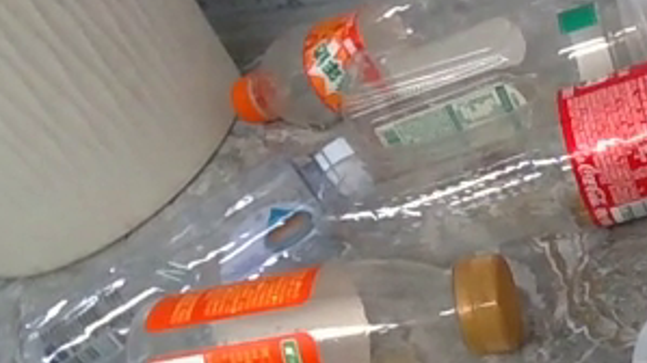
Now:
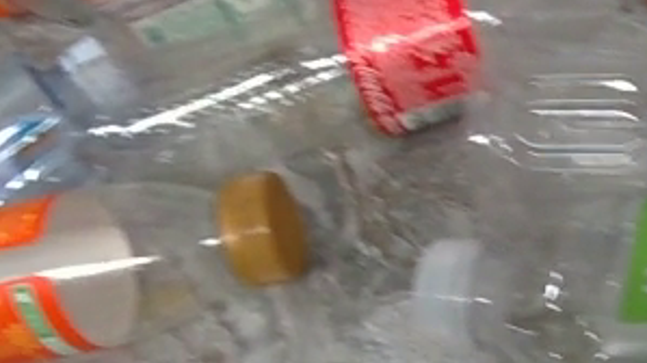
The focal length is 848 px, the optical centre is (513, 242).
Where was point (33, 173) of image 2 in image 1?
[285, 252]
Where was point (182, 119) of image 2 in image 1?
[413, 210]
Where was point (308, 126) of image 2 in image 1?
[521, 218]
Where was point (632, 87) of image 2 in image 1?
out of view
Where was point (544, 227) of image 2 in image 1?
out of view
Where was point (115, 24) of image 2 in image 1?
[362, 128]
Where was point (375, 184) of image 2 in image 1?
[583, 271]
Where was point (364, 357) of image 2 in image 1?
out of view
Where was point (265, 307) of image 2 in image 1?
out of view
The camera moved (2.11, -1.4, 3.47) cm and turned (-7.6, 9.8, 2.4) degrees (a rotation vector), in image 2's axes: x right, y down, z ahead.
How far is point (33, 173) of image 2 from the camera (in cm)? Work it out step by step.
In image 1: (285, 252)
Lens distortion: small
With the camera's turn undone = (285, 252) rotated by (7.6, -9.8, -2.4) degrees = (116, 149)
Disparity in x = 116 - 33 = 83 px
Pixels from centre = 116 - 513 = -397 px
Depth = (focal length * move right - pixels from centre * move ahead) / disparity = (848 * 2.11 - (-397) * 3.47) / 83 = (1789.28 - (-1377.59)) / 83 = 3166.87 / 83 = 38.2 cm
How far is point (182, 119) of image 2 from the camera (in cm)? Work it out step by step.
In image 1: (413, 210)
Lens distortion: small
With the camera's turn undone = (413, 210) rotated by (7.6, -9.8, -2.4) degrees = (255, 100)
Disparity in x = 255 - 182 = 73 px
Pixels from centre = 255 - 513 = -258 px
Depth = (focal length * move right - pixels from centre * move ahead) / disparity = (848 * 2.11 - (-258) * 3.47) / 73 = (1789.28 - (-895.26)) / 73 = 2684.54 / 73 = 36.8 cm
